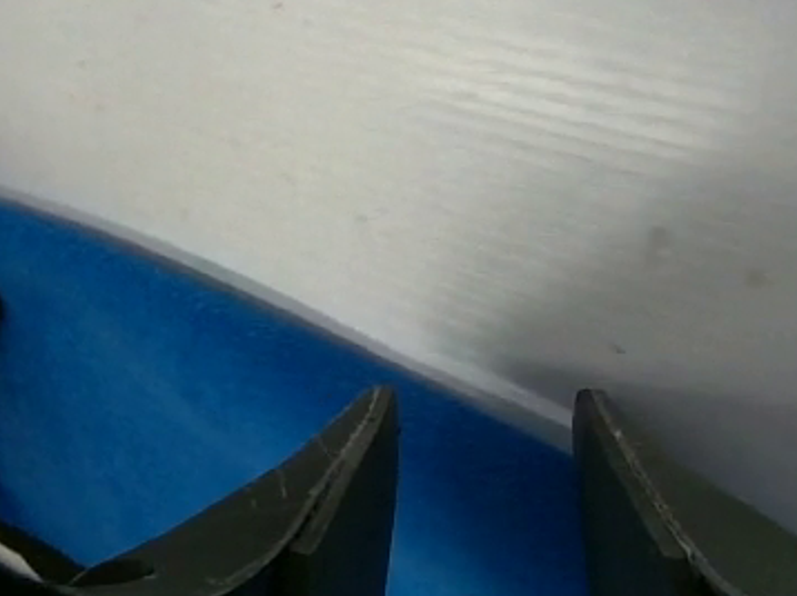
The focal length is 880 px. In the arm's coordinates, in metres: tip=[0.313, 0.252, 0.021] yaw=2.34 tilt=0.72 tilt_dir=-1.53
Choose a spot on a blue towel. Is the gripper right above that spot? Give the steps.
Blue towel: pixel (134, 390)
Spot straight below the gripper: (523, 379)
Offset right in the picture ≈ -0.103 m
Offset up in the picture ≈ -0.029 m
Picture right, in the arm's axes = (cos(yaw), sin(yaw)) = (cos(2.34), sin(2.34)) = (-0.696, 0.718)
Picture up, in the arm's axes = (-sin(yaw), cos(yaw)) = (-0.718, -0.696)
Move = offset right × picture right + offset up × picture up = -0.103 × (-0.696, 0.718) + (-0.029) × (-0.718, -0.696) = (0.093, -0.054) m
New position = tip + move = (0.313, 0.252) + (0.093, -0.054) = (0.406, 0.198) m
Length of the move = √(0.093² + (-0.054)²) = 0.108 m
Lined up (within 0.02 m)? 0.108 ≥ 0.02, so no
